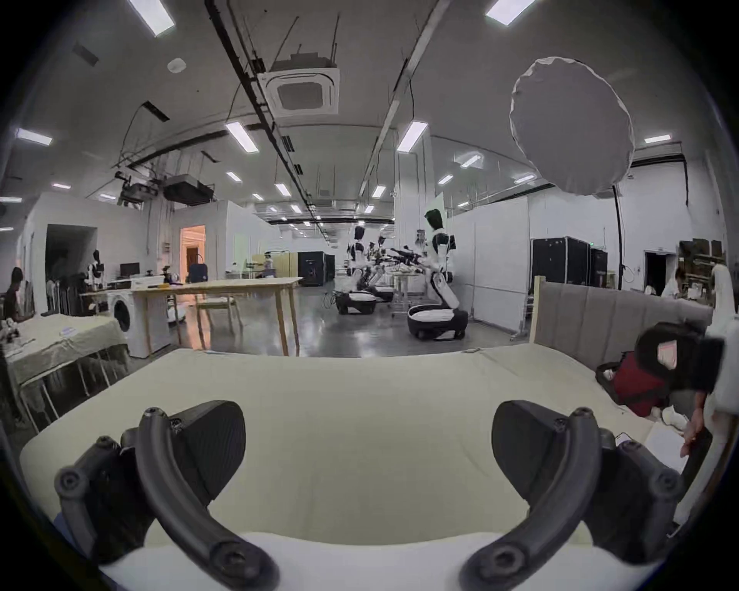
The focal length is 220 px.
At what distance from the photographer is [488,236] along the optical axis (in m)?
2.770

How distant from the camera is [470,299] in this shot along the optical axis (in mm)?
3237

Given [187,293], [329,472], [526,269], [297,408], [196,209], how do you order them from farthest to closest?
[196,209]
[526,269]
[187,293]
[297,408]
[329,472]

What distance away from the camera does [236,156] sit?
228.10 inches

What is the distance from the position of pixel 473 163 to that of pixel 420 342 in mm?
7647

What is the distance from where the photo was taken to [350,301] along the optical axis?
3.650 meters

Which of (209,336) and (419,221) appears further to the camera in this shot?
(419,221)

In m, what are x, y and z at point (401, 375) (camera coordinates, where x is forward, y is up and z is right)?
(0.786, -0.299, 0.118)

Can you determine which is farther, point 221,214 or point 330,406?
point 221,214

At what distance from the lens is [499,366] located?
79.3cm

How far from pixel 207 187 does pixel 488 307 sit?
7.873 metres

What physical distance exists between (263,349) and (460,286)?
3063 millimetres

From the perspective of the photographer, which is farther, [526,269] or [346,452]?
[526,269]

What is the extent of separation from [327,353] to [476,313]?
90.75 inches

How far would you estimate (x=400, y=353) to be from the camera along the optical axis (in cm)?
214.1

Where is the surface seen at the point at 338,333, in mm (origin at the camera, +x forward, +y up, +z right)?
(2845, -483, -408)

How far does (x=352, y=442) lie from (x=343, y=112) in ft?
21.887

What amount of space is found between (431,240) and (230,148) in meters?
7.555

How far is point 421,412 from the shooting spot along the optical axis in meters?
0.553

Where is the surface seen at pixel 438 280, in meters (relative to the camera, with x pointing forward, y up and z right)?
(2.472, 0.184, 0.807)

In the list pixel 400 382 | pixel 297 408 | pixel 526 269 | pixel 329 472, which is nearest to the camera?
pixel 329 472

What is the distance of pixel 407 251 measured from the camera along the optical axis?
2.250m

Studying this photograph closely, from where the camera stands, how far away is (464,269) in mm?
3336
